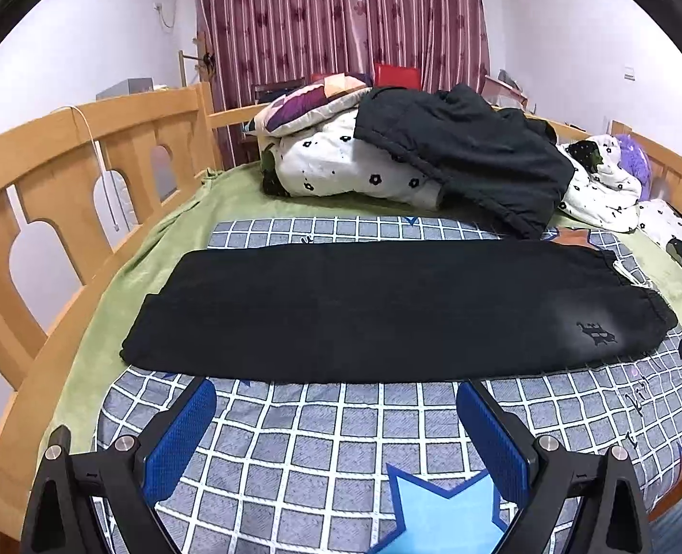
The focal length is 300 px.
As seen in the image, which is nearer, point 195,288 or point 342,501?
point 342,501

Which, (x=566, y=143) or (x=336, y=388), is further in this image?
(x=566, y=143)

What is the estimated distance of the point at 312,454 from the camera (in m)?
0.234

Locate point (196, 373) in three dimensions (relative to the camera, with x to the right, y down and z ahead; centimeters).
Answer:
(-17.5, 11.4, 31.1)

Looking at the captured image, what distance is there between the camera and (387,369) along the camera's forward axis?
30.7 cm

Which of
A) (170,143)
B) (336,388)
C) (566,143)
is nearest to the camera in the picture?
(336,388)

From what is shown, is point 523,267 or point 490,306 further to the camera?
point 523,267

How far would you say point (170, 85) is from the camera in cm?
132.6

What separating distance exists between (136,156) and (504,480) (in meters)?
0.810

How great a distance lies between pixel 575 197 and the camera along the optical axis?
2.092 ft

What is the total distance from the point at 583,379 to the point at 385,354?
0.272 m

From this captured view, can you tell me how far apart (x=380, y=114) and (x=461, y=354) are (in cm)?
50.9

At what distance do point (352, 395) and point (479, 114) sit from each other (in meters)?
0.627

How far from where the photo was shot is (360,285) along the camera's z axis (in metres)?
0.433

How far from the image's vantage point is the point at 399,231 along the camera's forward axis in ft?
1.807

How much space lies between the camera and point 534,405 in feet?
0.831

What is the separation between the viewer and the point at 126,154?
504 millimetres

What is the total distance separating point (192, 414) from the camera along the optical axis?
0.085m

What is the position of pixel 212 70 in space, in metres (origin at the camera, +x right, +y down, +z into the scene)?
(-1.001, -1.666, 1.748)

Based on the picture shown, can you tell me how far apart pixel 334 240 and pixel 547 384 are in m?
0.424

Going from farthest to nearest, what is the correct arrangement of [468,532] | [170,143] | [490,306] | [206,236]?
1. [170,143]
2. [206,236]
3. [490,306]
4. [468,532]

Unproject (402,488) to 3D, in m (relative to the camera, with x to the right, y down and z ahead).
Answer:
(0.054, 0.180, 0.202)

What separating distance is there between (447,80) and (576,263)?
221.0cm
